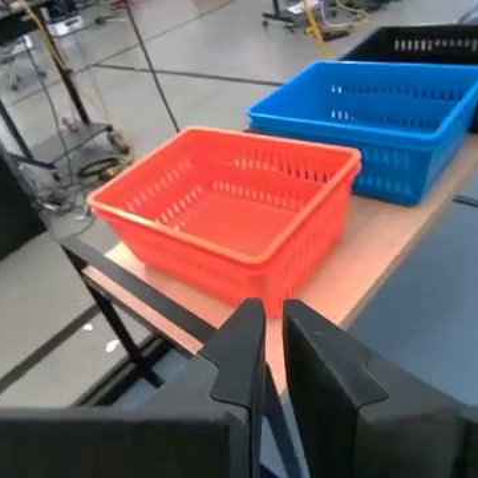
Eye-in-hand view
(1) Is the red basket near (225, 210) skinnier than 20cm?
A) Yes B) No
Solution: A) Yes
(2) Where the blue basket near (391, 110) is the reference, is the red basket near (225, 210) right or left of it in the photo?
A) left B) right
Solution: A) left
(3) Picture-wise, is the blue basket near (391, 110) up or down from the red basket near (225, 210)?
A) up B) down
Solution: A) up
